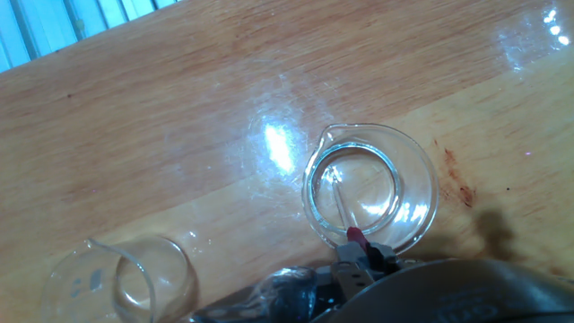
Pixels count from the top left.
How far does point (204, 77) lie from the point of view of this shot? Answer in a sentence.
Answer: The camera is separated from point (204, 77) by 34.9cm.
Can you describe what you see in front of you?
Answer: I see clear glassware on a shiny wooden surface, with my gripper reaching in from the bottom edge.
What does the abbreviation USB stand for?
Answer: Universal Serial Bus
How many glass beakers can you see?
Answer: I can see two glass beakers.
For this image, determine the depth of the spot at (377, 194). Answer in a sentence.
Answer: The spot at (377, 194) appears at a camera distance of 33.5cm.
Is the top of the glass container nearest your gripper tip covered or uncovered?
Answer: Uncovered
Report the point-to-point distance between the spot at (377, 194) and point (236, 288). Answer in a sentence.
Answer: The distance from the spot at (377, 194) to point (236, 288) is 14.0cm.
